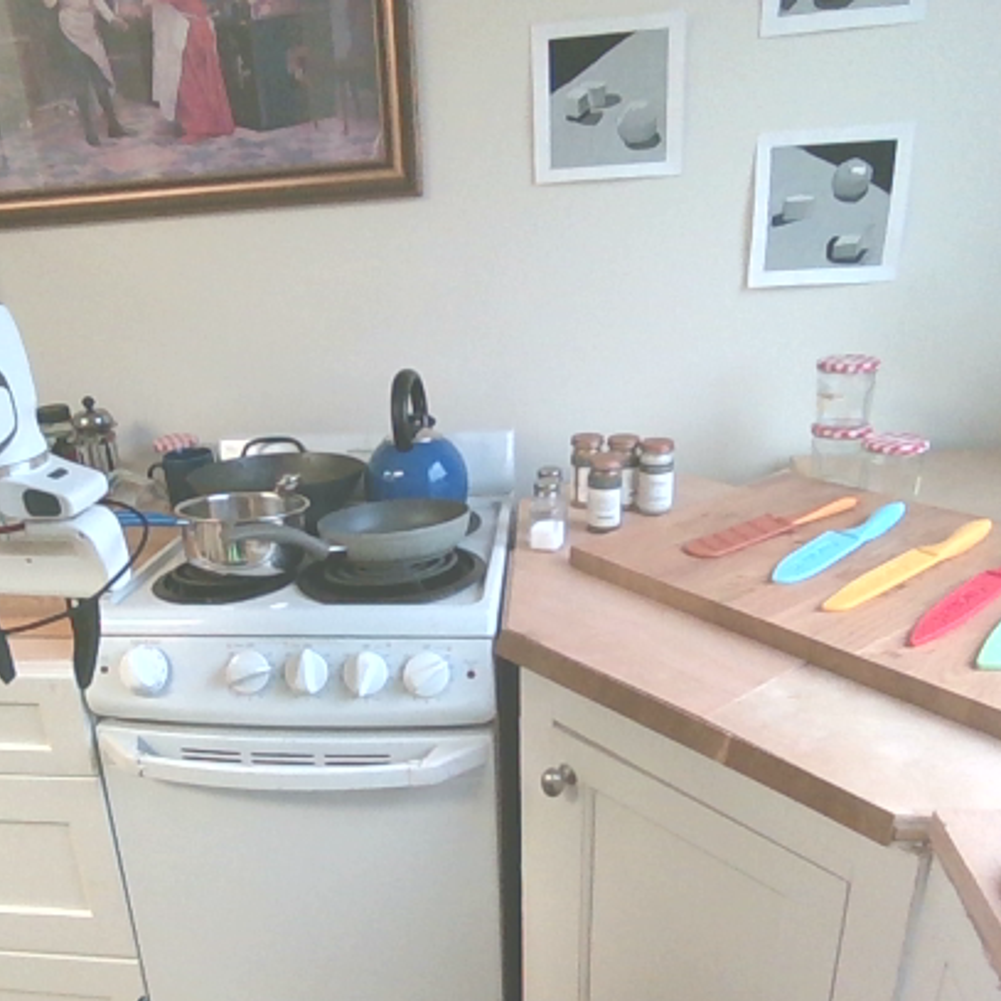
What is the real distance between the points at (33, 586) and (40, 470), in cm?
10.5
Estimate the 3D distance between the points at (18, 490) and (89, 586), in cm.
10.0
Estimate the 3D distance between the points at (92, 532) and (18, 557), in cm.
8.4
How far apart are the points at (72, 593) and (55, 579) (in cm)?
1.9
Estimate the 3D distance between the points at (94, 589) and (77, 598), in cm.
2.9
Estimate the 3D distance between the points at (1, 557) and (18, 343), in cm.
18.6
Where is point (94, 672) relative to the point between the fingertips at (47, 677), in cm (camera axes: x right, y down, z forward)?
4.8, -0.6, -1.4
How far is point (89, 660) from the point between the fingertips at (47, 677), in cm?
5.8
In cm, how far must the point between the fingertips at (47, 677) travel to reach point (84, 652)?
6.6
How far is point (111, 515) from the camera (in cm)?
83.8
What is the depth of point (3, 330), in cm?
76.7
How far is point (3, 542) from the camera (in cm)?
84.3
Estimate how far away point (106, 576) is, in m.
0.82
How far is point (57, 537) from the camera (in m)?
0.82
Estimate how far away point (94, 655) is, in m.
0.90
